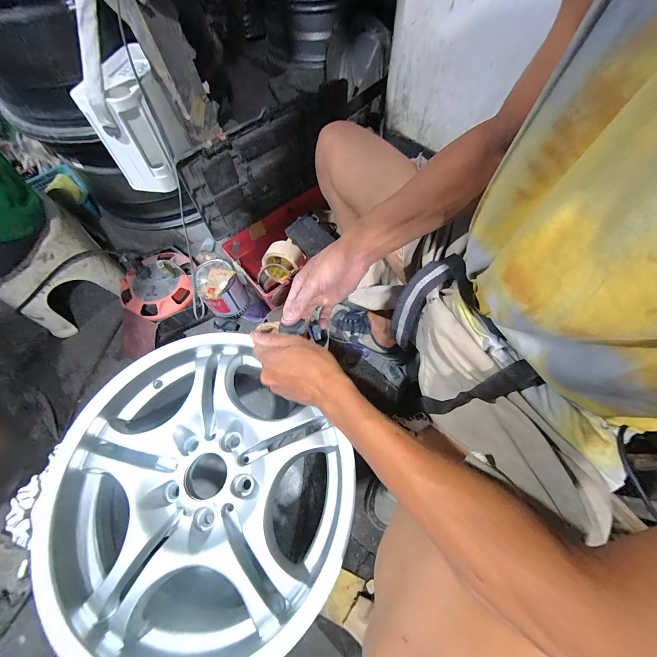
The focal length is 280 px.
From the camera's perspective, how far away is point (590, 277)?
197 millimetres

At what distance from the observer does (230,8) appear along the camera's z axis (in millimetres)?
1046

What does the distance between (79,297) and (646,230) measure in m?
1.018

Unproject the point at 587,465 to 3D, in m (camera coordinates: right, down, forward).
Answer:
(0.261, 0.138, 0.284)

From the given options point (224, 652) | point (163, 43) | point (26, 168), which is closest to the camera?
point (224, 652)

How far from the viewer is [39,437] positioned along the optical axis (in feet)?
2.118

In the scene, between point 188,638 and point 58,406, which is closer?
point 188,638

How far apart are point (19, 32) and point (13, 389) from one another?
2.261ft

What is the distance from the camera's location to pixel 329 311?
0.435 metres

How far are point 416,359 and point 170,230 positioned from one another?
83.0cm

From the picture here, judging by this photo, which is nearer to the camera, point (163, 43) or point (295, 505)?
point (163, 43)

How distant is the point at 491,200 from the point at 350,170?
0.850ft

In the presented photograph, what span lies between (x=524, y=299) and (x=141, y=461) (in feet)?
1.957

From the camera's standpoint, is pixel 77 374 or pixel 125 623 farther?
pixel 77 374

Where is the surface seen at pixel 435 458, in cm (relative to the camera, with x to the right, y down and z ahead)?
(9.0, 10.9, 23.7)

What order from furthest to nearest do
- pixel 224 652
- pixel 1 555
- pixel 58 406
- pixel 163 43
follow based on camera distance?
pixel 58 406
pixel 1 555
pixel 163 43
pixel 224 652

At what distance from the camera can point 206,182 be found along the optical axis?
57.4cm

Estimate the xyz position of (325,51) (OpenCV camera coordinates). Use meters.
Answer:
(-0.009, -0.938, 0.957)

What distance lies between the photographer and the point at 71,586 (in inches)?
15.48

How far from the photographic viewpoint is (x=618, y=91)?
17.8cm

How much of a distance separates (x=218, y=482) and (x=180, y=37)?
0.786m

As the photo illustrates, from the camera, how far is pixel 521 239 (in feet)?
0.792

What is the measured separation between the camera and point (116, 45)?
47.3cm
